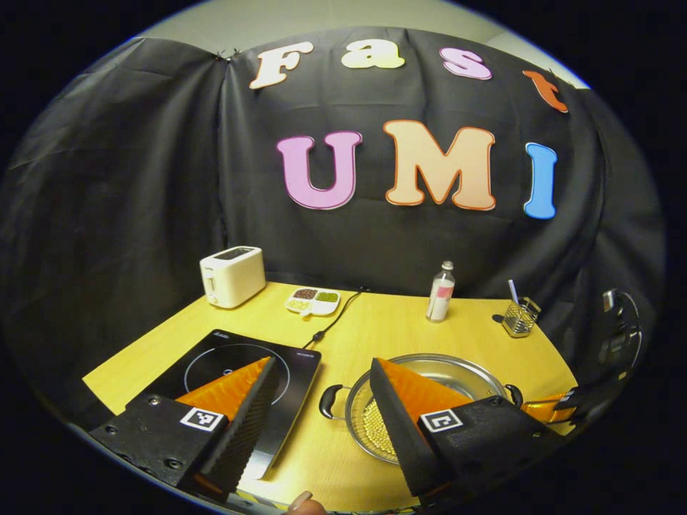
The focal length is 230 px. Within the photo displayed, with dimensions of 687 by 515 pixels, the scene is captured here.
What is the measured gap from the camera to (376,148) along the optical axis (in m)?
0.634

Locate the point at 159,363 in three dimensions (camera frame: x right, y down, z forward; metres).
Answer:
(-0.416, 0.276, 0.344)

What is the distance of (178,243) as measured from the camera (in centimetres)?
66.4

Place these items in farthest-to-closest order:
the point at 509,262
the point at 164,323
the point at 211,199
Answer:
the point at 211,199 → the point at 509,262 → the point at 164,323

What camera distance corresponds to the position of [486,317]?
0.586 m

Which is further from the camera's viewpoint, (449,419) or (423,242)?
(423,242)

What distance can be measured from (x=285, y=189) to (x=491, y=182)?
0.688 metres

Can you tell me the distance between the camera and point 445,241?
0.681 meters

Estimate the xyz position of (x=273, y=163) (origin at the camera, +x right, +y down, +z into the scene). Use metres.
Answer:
(-0.247, -0.392, 0.743)

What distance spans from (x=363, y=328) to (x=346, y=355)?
0.120 meters

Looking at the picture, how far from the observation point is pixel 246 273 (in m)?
0.672

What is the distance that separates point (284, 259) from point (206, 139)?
676 millimetres

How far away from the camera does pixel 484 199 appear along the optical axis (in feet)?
1.931

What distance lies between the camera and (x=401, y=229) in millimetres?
706

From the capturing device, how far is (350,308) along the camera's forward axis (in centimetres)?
66.9

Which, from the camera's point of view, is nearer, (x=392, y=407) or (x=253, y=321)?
(x=392, y=407)

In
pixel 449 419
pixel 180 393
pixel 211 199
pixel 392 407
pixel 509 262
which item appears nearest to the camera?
pixel 449 419

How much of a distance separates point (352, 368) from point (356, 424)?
186 millimetres

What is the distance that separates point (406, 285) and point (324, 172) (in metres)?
0.506

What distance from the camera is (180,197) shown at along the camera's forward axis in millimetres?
648

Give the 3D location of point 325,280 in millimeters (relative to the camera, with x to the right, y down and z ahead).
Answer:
(-66, 97, 831)

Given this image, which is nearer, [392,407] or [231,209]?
[392,407]

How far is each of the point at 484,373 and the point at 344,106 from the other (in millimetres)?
895
